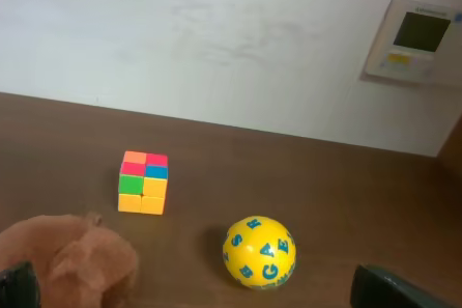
How far to go forward till I'm level with the multicoloured puzzle cube?
[A] 11.6 centimetres
[B] 16.7 centimetres
[C] 24.0 centimetres
C
Question for the scene: gripper goes 6.8 centimetres ahead in its facing direction — is the ball still beyond it?
[A] Yes
[B] No
A
Is the toy at (83, 259) at a distance of less than 7 centimetres from the tips of the gripper fingers?
[A] Yes
[B] No
B
The ball sideways from the fingers: how far?
[A] right by 4.8 centimetres
[B] left by 4.8 centimetres
A
What lateral offset separates the multicoloured puzzle cube from the gripper's fingertips?
[A] right by 6.0 centimetres
[B] left by 6.0 centimetres
B
